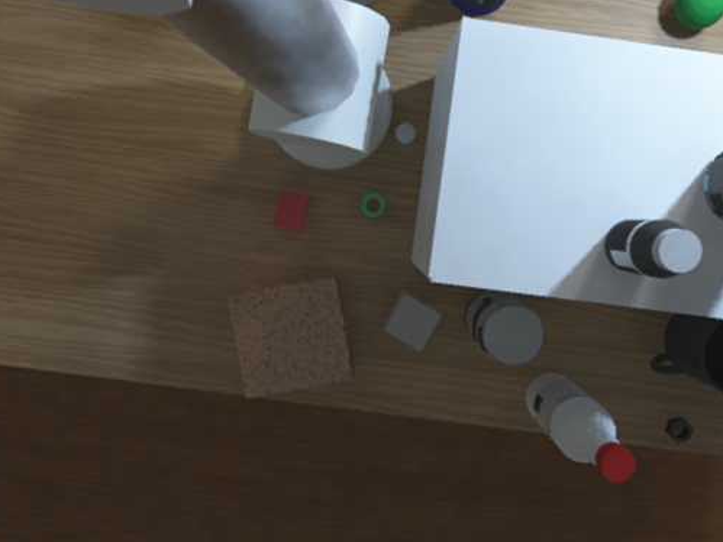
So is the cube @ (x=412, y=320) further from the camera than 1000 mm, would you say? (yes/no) no
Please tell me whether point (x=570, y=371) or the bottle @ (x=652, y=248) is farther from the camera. I'd go with point (x=570, y=371).
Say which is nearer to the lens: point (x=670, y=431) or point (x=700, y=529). Point (x=670, y=431) is closer to the camera.
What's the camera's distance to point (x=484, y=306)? Somewhere near 744 mm.
